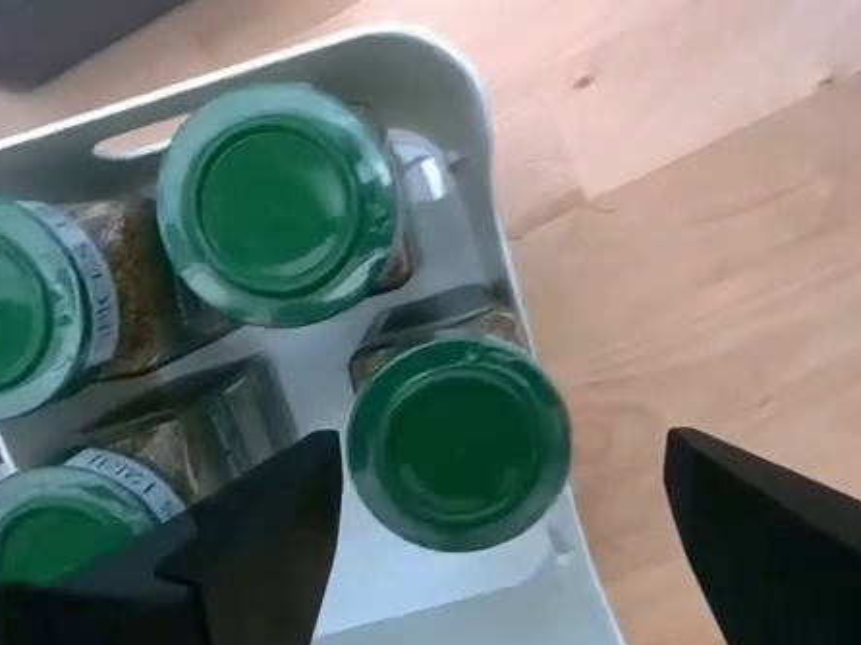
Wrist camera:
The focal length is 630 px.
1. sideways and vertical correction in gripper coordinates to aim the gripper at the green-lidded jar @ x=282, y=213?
To center the green-lidded jar @ x=282, y=213 on the tool axis, the gripper moves 3.8 centimeters to the left and 4.1 centimeters up.
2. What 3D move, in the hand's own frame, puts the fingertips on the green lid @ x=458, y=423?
To get to the green lid @ x=458, y=423: 0.7 centimeters to the left, 0.8 centimeters up and 0.1 centimeters back.
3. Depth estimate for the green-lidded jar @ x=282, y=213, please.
About 11.2 centimeters.
